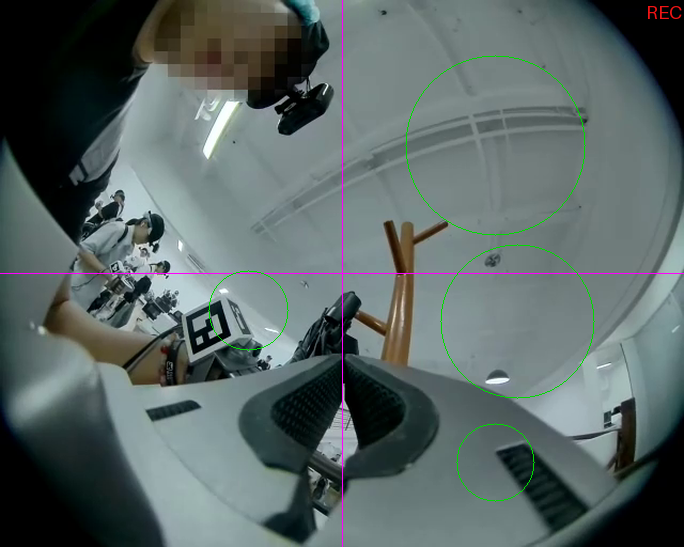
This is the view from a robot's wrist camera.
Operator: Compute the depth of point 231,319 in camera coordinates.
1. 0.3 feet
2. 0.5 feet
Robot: 2. 0.5 feet
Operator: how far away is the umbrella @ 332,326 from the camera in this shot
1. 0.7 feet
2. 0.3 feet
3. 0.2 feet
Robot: 1. 0.7 feet
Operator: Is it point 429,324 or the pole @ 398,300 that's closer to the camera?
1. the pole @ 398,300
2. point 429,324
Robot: 1. the pole @ 398,300
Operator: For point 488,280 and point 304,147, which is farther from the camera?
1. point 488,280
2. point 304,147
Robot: 1. point 488,280
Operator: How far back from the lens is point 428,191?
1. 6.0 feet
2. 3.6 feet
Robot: 1. 6.0 feet
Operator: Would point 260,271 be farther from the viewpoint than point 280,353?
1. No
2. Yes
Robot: 1. No
